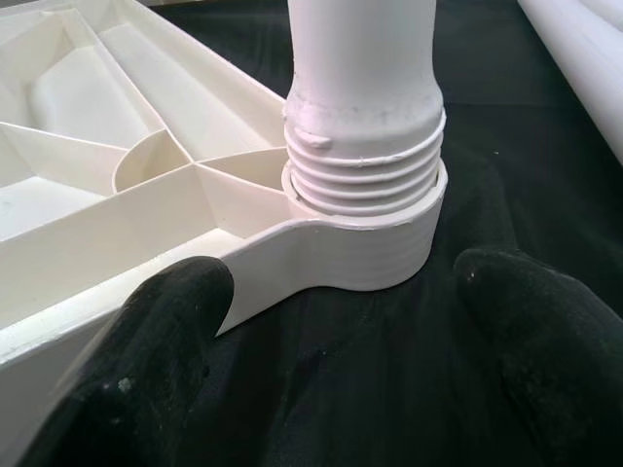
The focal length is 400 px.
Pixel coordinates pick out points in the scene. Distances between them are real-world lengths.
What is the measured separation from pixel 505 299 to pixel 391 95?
0.172 feet

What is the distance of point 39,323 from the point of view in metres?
0.142

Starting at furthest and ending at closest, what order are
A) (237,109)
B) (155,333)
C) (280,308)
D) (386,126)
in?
1. (237,109)
2. (280,308)
3. (386,126)
4. (155,333)

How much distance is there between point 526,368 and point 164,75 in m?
0.288

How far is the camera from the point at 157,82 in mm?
275

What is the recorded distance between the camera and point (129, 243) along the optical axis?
150 millimetres

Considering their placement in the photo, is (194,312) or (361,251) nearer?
(194,312)

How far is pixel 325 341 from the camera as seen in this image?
4.89 inches

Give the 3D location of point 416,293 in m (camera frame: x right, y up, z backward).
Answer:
(0.036, -0.022, -0.133)

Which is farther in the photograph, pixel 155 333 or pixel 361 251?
pixel 361 251

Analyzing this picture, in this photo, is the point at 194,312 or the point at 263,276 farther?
the point at 263,276

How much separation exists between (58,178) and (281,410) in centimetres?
17.0

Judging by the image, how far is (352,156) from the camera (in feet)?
0.329

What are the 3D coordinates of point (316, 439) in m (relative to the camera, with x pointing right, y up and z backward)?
(0.002, -0.055, -0.103)

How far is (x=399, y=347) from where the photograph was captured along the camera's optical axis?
0.390ft

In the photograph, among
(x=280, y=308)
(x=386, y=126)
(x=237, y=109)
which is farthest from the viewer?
(x=237, y=109)

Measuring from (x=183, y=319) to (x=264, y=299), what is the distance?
5.7 centimetres

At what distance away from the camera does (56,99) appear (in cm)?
27.6

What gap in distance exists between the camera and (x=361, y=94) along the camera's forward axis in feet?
0.307

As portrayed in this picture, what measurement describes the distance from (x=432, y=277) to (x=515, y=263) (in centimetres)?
5.5

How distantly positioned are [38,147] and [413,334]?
194 mm

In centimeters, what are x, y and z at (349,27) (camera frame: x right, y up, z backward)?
(0.9, 4.3, -8.5)

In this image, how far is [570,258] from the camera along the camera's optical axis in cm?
13.3
